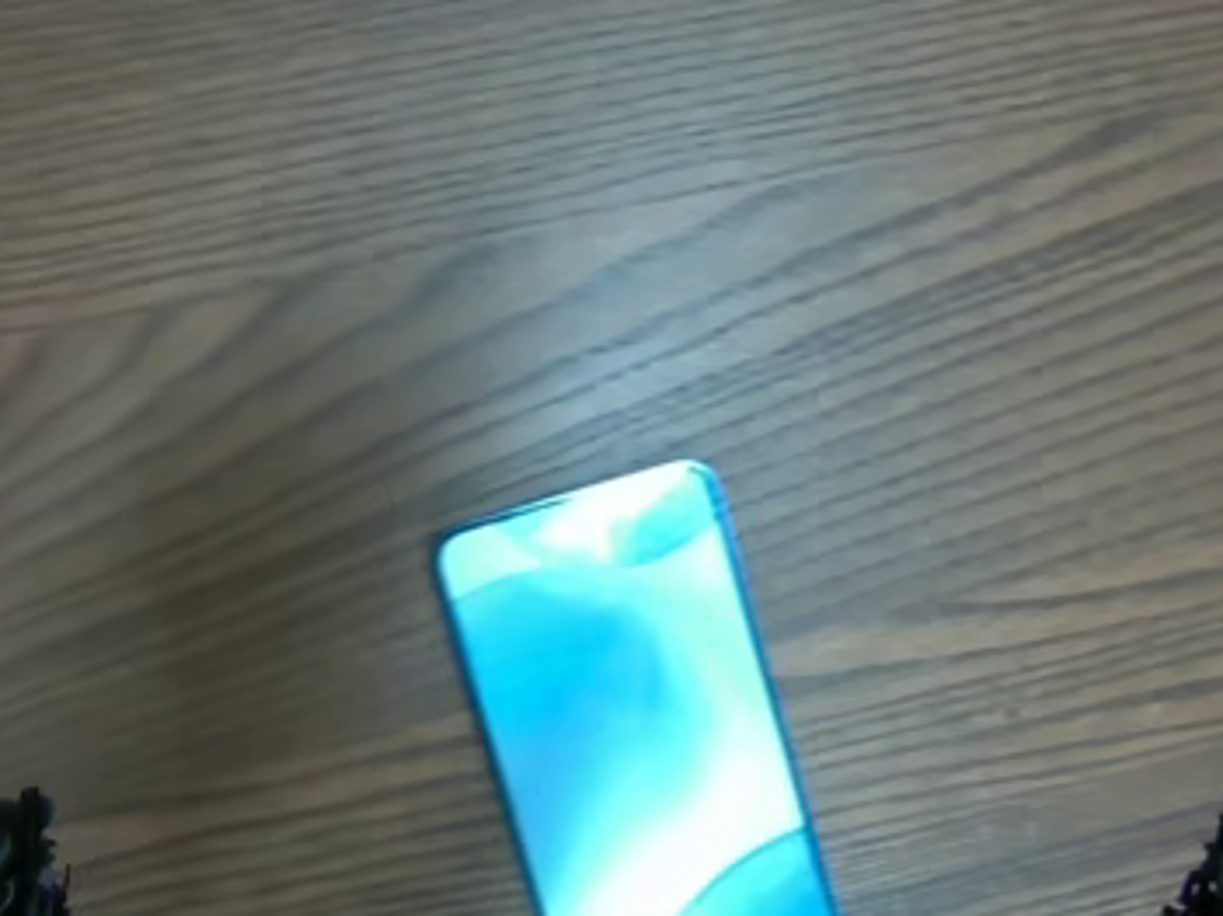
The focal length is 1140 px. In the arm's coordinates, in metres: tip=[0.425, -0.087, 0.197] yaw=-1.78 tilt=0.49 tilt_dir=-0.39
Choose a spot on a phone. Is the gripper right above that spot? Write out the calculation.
Phone: at (590, 583)
Where the gripper would land: (519, 620)
Offset right in the picture: about 0.018 m
Offset up in the picture: about 0.009 m
Picture right, in the arm's axes = (cos(yaw), sin(yaw)) = (cos(-1.78), sin(-1.78)) = (-0.208, -0.978)
Picture up, in the arm's axes = (-sin(yaw), cos(yaw)) = (0.978, -0.208)
Move = offset right * picture right + offset up * picture up = 0.018 * (-0.208, -0.978) + 0.009 * (0.978, -0.208) = (0.005, -0.019) m
New position = tip + move = (0.425, -0.087) + (0.005, -0.019) = (0.430, -0.106) m
Length of the move = sqrt(0.005^2 + (-0.019)^2) = 0.01965 m
Lined up (within 0.02 m)? 0.01965 < 0.02, so yes
